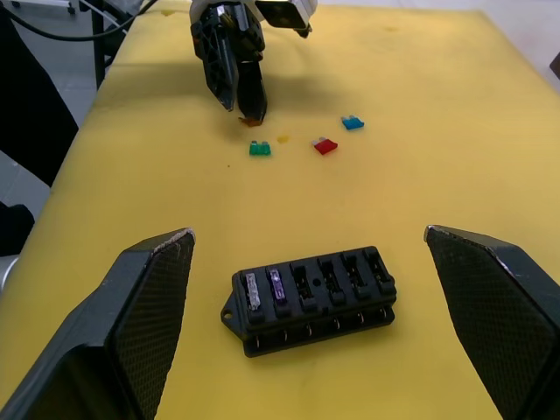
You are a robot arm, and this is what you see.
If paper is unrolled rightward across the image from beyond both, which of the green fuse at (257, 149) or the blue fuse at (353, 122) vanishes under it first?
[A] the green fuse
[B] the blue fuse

A

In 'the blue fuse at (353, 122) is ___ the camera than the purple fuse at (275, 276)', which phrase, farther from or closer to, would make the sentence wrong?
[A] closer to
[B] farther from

A

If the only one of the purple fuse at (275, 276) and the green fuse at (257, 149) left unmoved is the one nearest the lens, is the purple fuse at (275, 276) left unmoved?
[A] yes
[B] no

A

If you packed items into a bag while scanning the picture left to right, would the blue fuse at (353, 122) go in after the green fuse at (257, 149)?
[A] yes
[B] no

A

